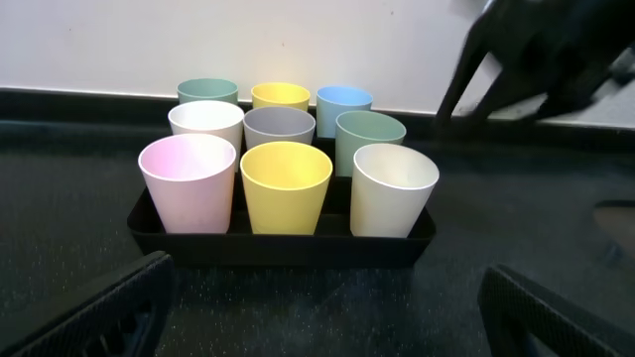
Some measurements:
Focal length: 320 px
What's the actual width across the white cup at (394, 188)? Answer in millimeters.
65
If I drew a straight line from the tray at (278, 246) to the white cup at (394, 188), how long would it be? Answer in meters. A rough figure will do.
0.10
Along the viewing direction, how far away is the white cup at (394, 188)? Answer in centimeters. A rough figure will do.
25
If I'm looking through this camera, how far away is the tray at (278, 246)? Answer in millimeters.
266
